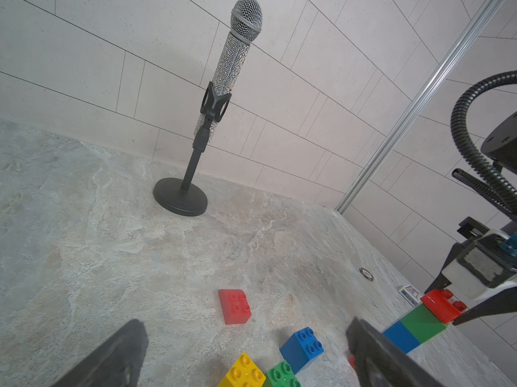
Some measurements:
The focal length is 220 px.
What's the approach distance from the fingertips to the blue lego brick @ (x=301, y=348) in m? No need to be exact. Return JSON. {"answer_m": 0.09}
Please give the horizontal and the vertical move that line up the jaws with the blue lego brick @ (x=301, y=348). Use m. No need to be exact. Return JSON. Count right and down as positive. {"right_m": 0.06, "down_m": 0.17}
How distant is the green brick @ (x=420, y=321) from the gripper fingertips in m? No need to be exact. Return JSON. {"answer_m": 0.34}
